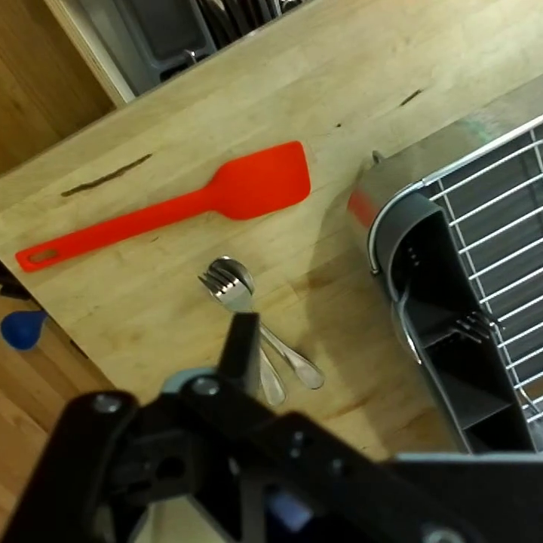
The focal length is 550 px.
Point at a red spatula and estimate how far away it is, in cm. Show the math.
Position in the image: (258, 185)
Edges: (18, 262), (308, 168)
Size in the image = √((308 - 18)² + (262 - 168)²) = 305 px
True size ≈ 26.1 cm
Depth = focal length · true size / size in the image = 550 · 26.1 / 305 = 47.1 cm
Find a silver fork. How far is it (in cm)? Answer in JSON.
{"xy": [225, 292], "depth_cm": 51.8}
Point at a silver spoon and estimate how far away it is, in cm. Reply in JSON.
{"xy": [308, 374], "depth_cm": 58.3}
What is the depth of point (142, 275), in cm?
50.6
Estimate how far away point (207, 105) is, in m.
0.449
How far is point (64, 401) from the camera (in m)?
1.603
